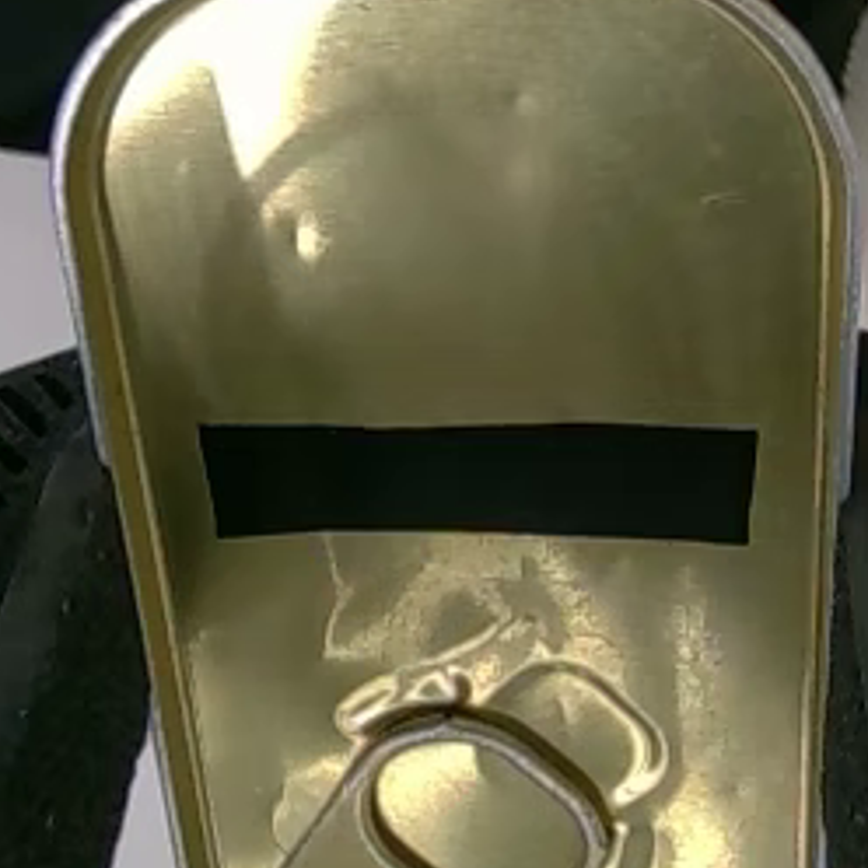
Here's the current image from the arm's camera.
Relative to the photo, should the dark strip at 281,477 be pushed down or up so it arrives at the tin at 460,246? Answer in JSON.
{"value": "up"}
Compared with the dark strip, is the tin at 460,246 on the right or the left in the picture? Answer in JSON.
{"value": "right"}
